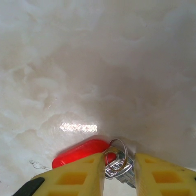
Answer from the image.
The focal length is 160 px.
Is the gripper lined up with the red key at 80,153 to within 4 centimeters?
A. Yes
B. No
A
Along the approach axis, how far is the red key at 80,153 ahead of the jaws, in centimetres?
0.9 centimeters
